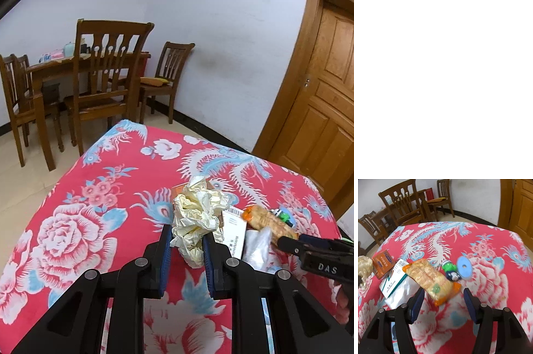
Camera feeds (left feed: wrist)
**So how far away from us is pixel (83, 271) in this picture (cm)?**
Approximately 13.7 centimeters.

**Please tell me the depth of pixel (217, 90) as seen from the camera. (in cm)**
Approximately 137.3 centimeters.

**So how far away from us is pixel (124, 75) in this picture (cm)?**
Approximately 103.6 centimeters.

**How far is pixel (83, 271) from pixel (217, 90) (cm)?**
Approximately 159.6 centimeters.

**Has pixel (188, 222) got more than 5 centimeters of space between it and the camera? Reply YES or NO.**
YES.

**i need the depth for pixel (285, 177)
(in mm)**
Approximately 358 millimeters.

